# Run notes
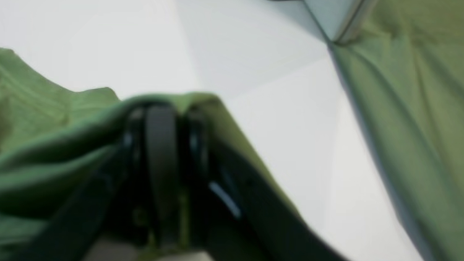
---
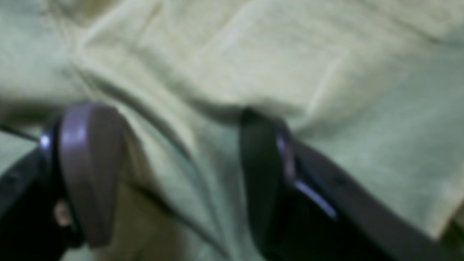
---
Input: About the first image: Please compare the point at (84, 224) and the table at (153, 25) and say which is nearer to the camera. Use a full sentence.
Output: Out of the point at (84, 224) and the table at (153, 25), closest to the camera is the point at (84, 224).
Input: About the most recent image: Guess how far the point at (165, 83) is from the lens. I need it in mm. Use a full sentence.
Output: Looking through the camera, the point at (165, 83) is about 109 mm away.
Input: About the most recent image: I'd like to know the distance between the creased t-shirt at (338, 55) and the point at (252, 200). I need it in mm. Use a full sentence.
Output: Taking depth into account, the creased t-shirt at (338, 55) and the point at (252, 200) are 53 mm apart.
